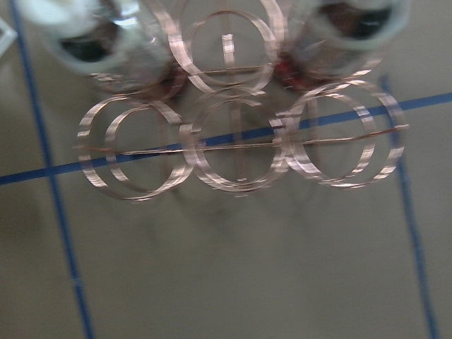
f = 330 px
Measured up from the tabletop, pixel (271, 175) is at 0.0 centimetres.
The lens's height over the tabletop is 37.0 centimetres.
